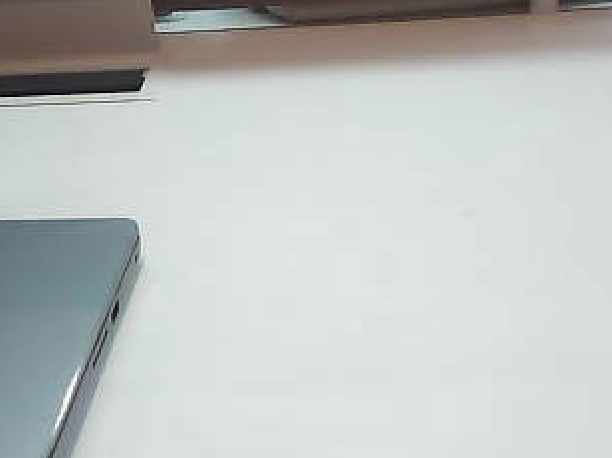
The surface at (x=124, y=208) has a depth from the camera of 50.3 centimeters.
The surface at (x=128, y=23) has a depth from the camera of 73.0 centimeters.
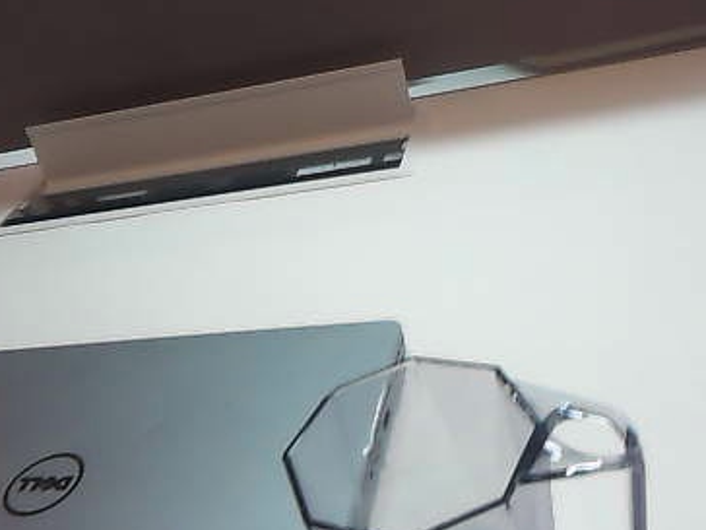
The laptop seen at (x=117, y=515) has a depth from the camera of 40.1 centimeters.
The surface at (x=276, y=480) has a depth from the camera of 39.3 centimeters.
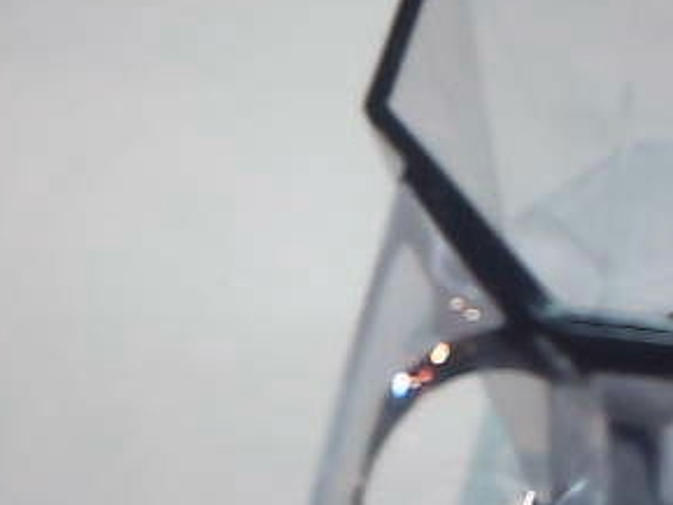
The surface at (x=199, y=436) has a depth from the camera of 20.9 centimeters.
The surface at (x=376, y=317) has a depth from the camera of 21.1 centimeters.
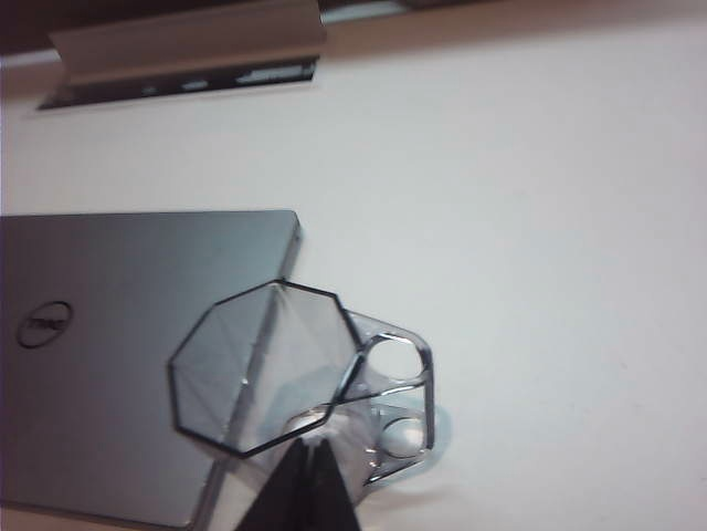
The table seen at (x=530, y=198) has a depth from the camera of 37.5 centimeters.
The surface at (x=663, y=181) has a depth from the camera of 36.2 centimeters.
